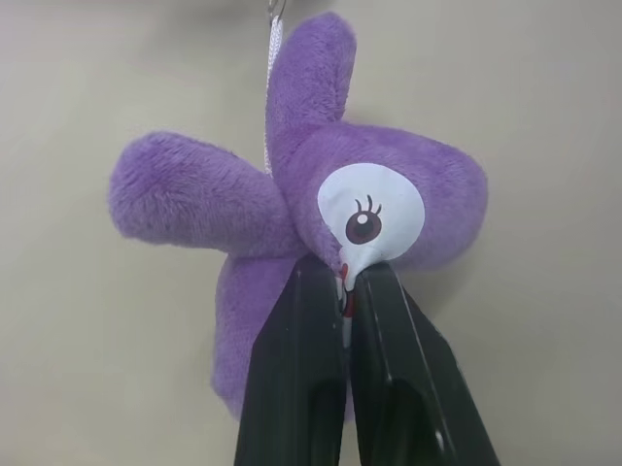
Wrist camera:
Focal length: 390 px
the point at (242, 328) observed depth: 11 centimetres
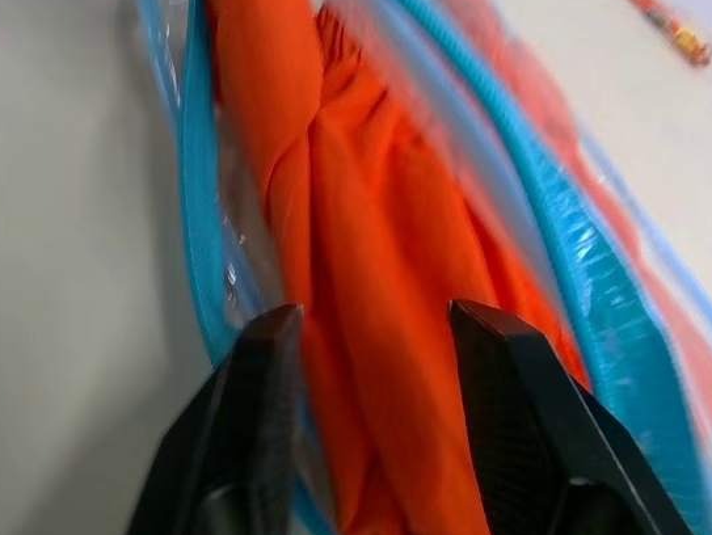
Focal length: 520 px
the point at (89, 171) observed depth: 14 centimetres
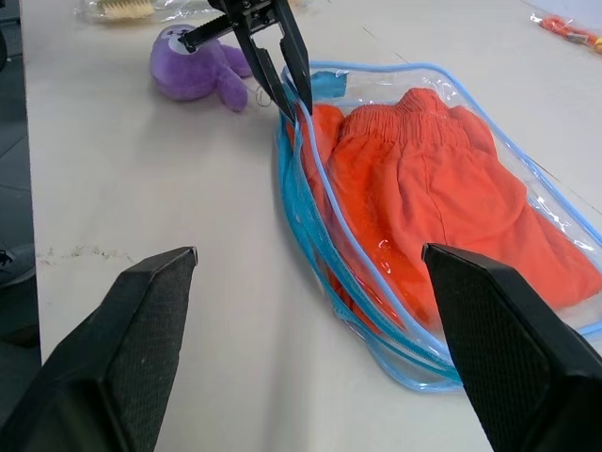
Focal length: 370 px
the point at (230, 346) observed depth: 20 centimetres
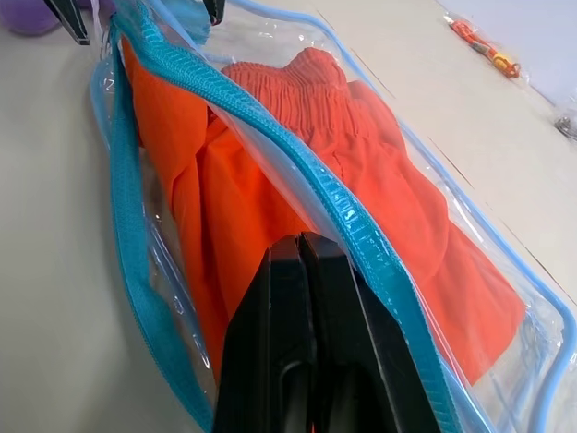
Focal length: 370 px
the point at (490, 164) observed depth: 36 centimetres
